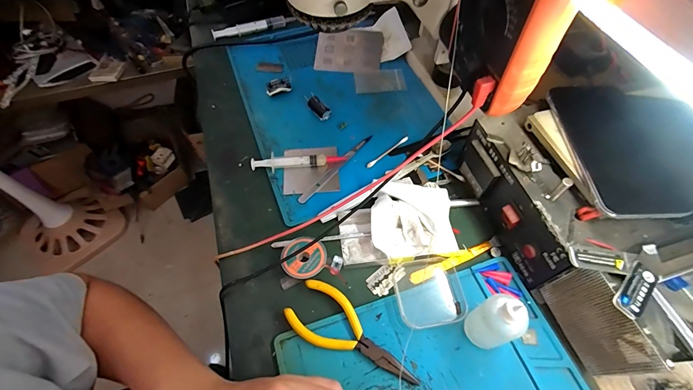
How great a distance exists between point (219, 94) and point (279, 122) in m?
0.105

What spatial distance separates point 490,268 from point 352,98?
0.287 metres

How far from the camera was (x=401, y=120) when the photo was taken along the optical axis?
0.455 metres

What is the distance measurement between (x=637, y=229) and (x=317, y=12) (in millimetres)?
337

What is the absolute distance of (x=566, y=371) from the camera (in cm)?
29.5

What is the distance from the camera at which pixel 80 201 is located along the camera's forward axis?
1208mm

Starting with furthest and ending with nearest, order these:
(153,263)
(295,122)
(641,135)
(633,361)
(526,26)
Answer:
1. (153,263)
2. (295,122)
3. (641,135)
4. (633,361)
5. (526,26)

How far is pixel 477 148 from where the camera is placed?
34.6 cm

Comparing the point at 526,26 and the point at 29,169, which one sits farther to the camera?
the point at 29,169

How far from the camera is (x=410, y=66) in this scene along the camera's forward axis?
0.516m

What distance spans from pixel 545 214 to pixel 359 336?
0.195 meters

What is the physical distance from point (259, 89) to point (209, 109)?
0.245 ft

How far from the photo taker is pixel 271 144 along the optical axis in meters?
0.436

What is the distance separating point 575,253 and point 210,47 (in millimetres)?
559

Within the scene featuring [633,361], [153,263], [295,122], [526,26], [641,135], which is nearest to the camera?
[526,26]

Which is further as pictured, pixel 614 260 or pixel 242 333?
pixel 242 333

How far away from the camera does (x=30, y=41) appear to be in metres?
0.875

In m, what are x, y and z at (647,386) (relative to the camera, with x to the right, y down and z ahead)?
(0.259, 0.166, 0.289)

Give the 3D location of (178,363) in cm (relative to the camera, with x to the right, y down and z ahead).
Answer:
(-14.5, 14.6, 29.0)

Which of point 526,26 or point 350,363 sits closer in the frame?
point 526,26

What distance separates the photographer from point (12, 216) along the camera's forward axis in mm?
1151

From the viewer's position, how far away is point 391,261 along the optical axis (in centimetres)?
34.3

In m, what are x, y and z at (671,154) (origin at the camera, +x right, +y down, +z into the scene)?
(0.307, -0.038, 0.317)
